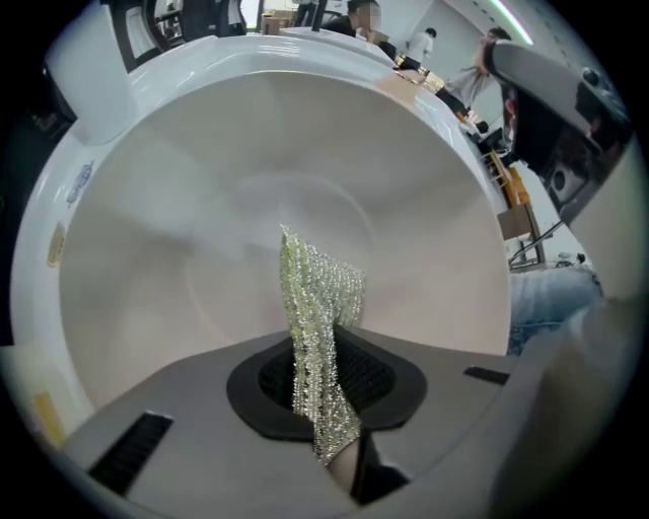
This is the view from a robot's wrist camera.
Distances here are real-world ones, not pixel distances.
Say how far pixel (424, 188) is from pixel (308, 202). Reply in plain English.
The distance from pixel (424, 188) to pixel (308, 202) is 119 mm.
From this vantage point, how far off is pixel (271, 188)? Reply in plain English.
From the lens, pixel (271, 188) is about 154 mm away.
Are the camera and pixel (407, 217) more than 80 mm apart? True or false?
True.
